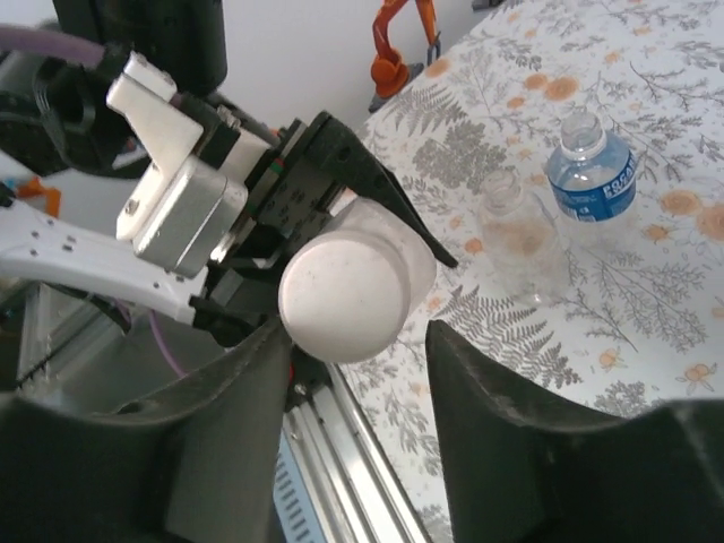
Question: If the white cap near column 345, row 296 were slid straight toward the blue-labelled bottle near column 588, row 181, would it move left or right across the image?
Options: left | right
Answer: right

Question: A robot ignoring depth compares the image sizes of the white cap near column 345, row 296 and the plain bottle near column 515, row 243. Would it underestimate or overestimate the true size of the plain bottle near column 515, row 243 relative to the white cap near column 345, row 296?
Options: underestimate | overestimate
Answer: underestimate

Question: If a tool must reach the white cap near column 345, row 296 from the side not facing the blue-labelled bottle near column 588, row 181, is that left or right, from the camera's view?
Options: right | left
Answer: left

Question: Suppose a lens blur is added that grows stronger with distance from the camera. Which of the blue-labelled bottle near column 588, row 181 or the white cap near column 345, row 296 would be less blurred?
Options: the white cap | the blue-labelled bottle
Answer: the white cap

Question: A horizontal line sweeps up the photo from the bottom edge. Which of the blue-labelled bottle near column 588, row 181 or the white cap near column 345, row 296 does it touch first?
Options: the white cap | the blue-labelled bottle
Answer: the white cap

